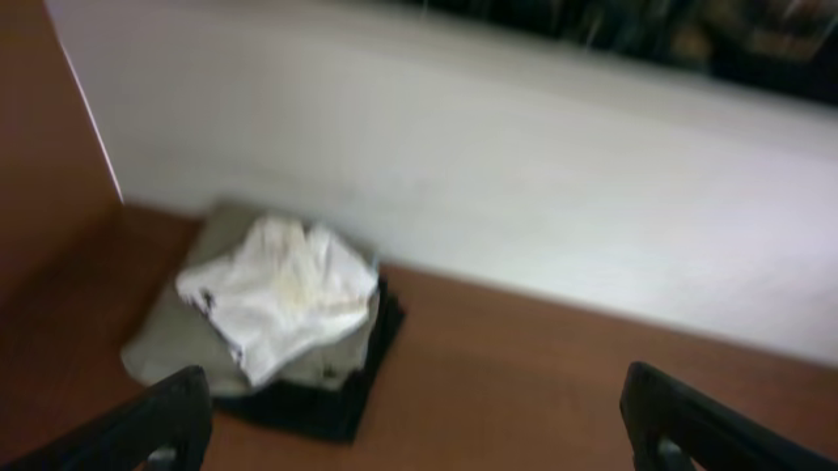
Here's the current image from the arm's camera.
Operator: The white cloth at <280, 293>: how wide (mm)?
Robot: 203 mm
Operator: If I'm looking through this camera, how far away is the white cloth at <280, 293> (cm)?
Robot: 56.2 cm
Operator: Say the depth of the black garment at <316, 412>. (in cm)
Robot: 51.0 cm
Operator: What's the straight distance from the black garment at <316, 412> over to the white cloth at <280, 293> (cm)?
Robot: 15.8 cm
